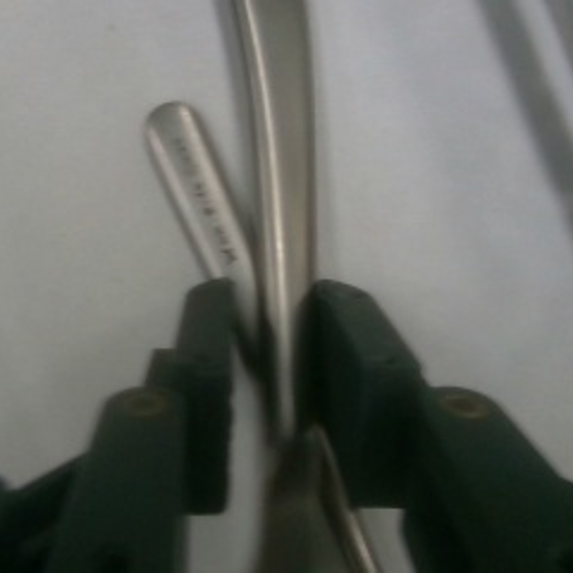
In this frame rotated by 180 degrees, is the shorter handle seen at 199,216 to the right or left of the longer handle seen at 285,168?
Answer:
right
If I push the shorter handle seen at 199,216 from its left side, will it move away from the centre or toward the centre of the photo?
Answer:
toward the centre
